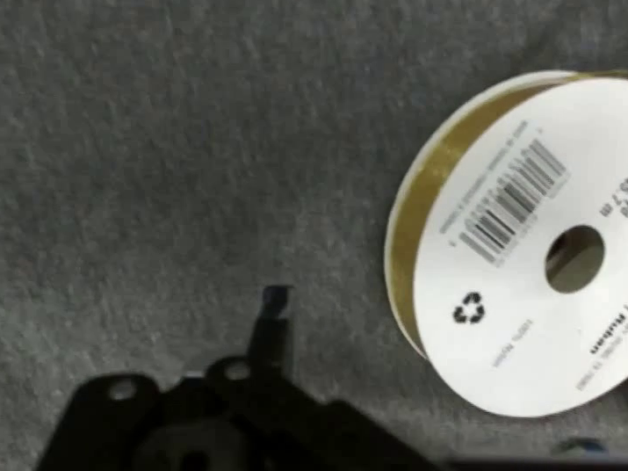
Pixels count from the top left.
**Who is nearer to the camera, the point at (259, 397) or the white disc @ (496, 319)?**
The point at (259, 397).

